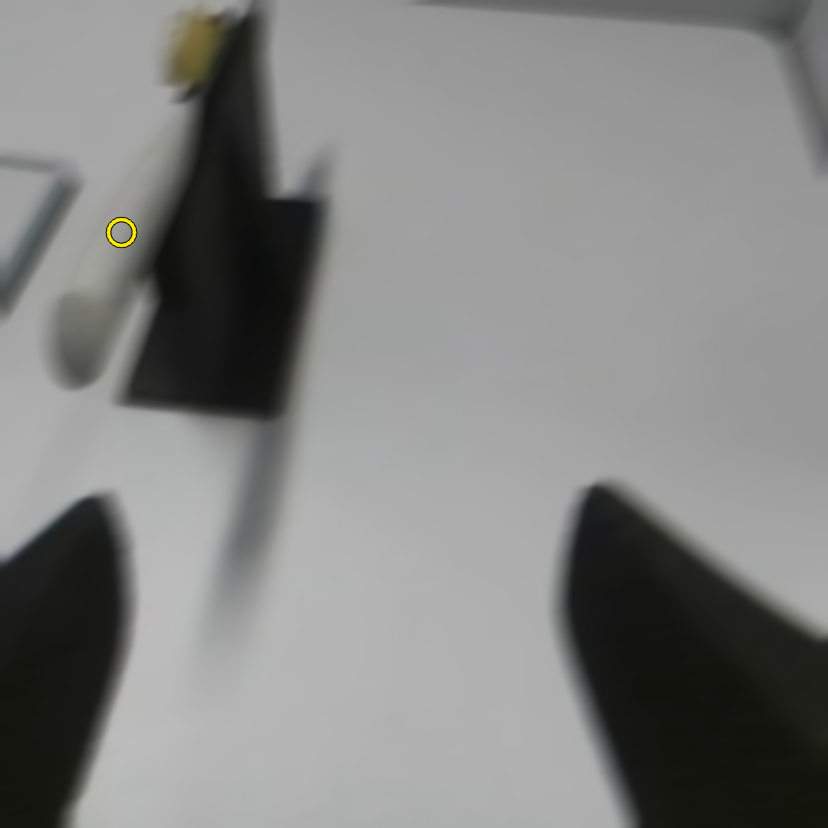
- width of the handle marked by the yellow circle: 2 centimeters
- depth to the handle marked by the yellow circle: 29 centimeters
